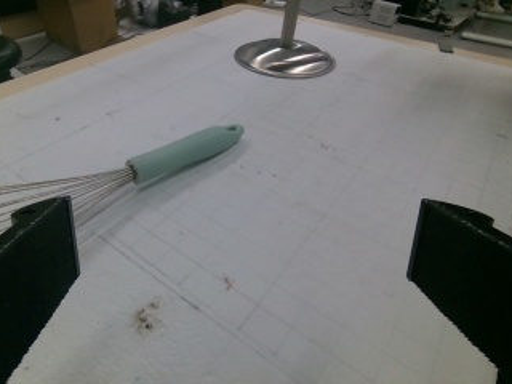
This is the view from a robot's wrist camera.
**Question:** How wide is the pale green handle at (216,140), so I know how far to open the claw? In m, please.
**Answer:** 0.02

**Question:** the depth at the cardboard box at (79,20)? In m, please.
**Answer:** 2.11

